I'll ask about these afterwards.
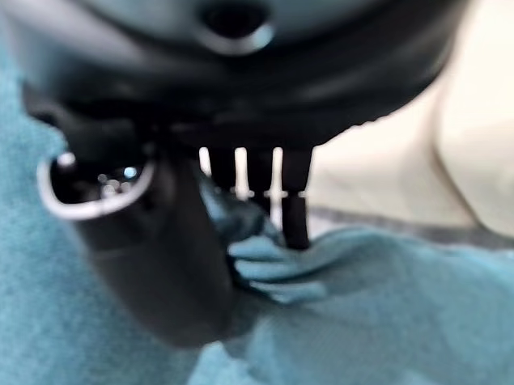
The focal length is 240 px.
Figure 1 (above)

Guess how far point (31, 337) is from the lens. It's 0.076 metres away.
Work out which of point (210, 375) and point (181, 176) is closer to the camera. Pretty sure it's point (181, 176).
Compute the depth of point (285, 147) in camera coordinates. Roughly 0.072 metres.
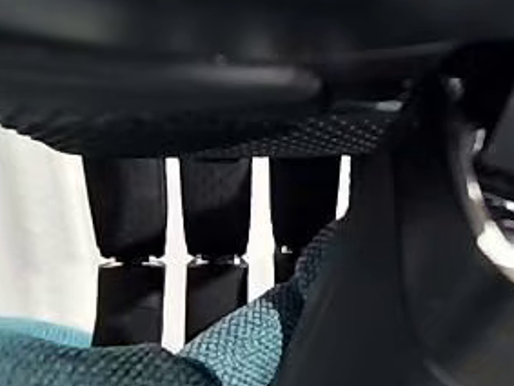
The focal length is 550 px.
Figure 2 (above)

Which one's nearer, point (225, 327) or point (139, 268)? I'd say point (225, 327).
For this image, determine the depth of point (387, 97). 0.068 metres or so.
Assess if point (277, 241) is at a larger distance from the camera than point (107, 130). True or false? True.
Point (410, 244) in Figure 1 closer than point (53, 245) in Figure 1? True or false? False.
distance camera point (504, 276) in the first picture 0.103 metres from the camera.
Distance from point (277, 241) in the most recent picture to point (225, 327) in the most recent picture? They're about 0.051 metres apart.
